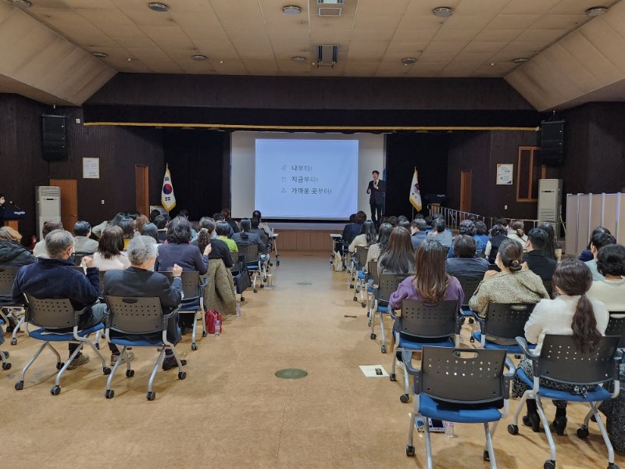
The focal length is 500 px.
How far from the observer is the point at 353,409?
3.62m

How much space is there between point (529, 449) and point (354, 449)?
109cm

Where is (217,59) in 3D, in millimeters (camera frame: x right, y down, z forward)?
(-1935, -3575, 10164)

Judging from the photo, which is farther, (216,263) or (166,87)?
(166,87)

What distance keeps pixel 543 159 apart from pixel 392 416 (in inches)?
388

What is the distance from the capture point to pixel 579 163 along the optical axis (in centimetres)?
1095

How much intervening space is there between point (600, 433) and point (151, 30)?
8495 mm

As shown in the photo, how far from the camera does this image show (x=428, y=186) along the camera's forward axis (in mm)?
15492

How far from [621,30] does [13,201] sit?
1159cm

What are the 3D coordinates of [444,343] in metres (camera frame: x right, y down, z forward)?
(1.04, 0.86, 3.92)

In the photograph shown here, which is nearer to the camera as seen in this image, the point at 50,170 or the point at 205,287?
the point at 205,287

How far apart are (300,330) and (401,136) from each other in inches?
417

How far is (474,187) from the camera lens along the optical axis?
1284 cm

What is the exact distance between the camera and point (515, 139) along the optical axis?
11945 millimetres

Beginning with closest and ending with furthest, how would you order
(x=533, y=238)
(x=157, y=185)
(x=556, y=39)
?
(x=533, y=238), (x=556, y=39), (x=157, y=185)

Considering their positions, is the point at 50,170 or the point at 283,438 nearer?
the point at 283,438

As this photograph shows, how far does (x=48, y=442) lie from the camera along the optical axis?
3.08 m

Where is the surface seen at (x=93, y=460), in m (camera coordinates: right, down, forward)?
(-1.26, 1.30, 2.87)

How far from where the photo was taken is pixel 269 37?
8828 millimetres

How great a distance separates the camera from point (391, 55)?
970cm

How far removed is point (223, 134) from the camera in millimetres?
15125

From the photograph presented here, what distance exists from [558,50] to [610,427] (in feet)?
26.5

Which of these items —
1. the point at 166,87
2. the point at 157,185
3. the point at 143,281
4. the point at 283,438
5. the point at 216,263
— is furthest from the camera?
the point at 157,185
